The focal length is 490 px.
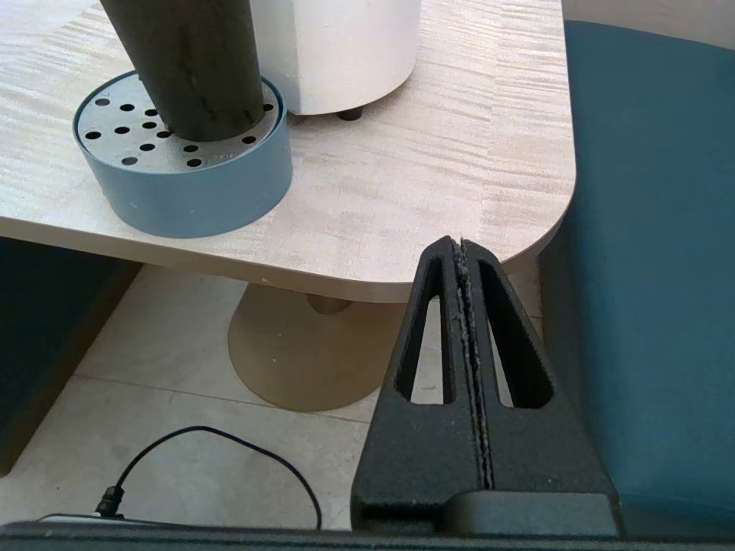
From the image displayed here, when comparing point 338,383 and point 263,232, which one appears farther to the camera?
point 338,383

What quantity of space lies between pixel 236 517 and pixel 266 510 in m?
0.052

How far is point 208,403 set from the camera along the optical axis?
100.5cm

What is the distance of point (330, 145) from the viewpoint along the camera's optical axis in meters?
0.370

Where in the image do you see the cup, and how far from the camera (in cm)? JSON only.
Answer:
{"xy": [186, 69], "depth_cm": 25.7}

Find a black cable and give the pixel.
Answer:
(256, 447)

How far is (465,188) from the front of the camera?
343 millimetres

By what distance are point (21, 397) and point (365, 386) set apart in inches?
23.92

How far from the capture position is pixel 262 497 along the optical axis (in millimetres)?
897

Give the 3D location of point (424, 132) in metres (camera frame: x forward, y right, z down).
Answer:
(0.384, 0.045, -0.112)

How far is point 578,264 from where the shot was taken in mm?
729

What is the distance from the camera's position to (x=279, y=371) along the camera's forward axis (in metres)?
1.052

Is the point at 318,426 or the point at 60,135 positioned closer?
the point at 60,135

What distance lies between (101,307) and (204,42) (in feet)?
3.112

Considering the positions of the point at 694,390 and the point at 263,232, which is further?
the point at 694,390

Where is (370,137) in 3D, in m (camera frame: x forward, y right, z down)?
(0.377, 0.003, -0.106)

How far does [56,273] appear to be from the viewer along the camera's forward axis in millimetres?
902

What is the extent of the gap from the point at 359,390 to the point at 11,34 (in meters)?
0.790

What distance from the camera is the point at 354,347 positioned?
109.0cm
